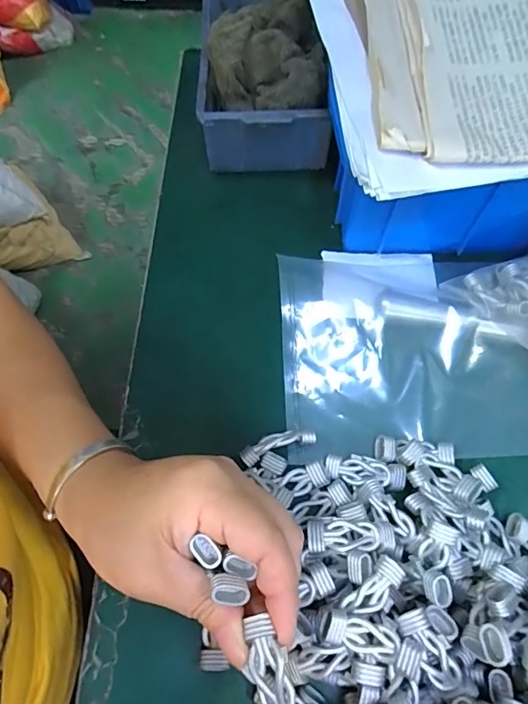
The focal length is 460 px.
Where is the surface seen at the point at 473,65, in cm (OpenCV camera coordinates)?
(11.5, -15.7, 26.8)

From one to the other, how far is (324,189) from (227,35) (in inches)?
4.80

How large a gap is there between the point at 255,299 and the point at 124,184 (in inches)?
49.71

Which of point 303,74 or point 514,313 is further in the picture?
point 303,74

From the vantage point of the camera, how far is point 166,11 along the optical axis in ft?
6.23

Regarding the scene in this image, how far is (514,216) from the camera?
0.978ft

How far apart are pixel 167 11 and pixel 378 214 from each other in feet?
6.83

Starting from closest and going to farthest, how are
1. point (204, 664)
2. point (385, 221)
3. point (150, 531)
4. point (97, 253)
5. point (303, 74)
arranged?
point (150, 531) → point (204, 664) → point (385, 221) → point (303, 74) → point (97, 253)

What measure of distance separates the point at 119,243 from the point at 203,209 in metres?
1.04

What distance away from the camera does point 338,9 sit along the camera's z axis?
0.30 metres

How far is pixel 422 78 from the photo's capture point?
25.8 centimetres

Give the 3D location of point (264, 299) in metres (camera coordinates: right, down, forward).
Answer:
(0.000, -0.036, 0.323)

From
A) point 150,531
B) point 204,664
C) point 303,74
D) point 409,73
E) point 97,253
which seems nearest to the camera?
point 150,531

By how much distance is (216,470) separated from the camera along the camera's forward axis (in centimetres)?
19.3

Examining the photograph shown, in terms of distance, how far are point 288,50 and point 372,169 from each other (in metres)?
0.15

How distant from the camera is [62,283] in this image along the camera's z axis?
1293mm

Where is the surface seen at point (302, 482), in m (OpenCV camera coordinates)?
(0.022, 0.076, 0.259)

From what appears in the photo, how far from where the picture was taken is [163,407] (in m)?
0.29

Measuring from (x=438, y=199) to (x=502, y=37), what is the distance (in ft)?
0.31

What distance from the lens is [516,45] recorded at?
273 mm

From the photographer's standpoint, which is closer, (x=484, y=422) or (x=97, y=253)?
(x=484, y=422)

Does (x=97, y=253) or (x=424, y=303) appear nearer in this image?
(x=424, y=303)

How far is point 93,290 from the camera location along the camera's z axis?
1264 mm
